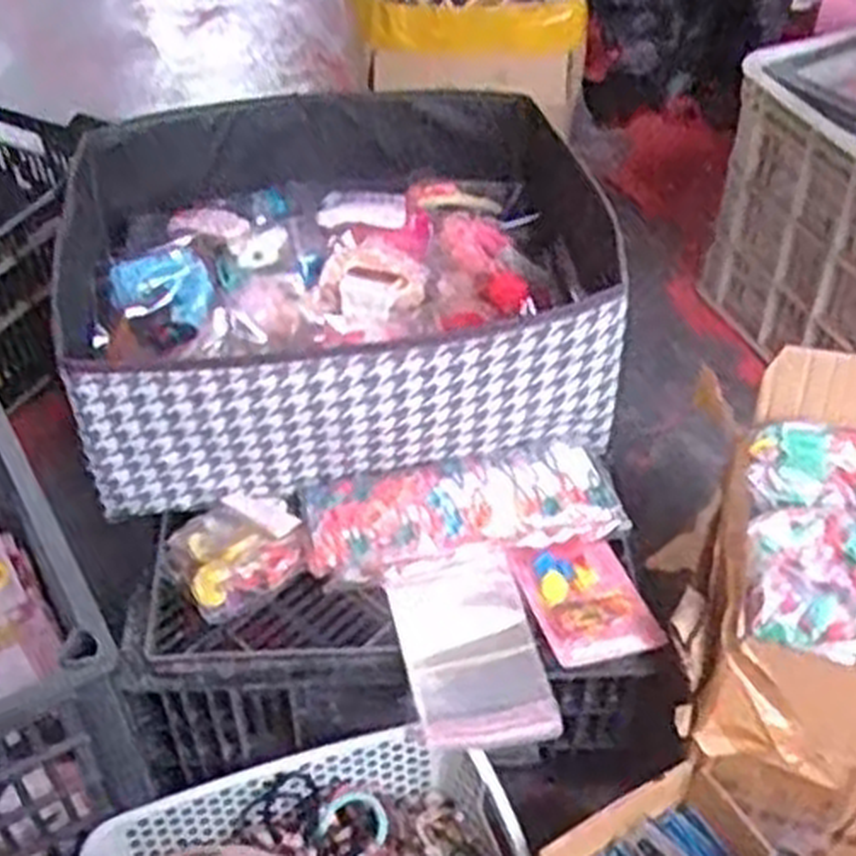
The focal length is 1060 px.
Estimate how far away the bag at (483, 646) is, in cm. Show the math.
Endpoints: (443, 557), (498, 747)
True size: about 13.9 cm
Size in pixels = sqrt((498 - 443)^2 + (747 - 557)^2) = 198 px
Distance = focal length * true size / size in pixels = 1060 * 13.9 / 198 = 74.4 cm
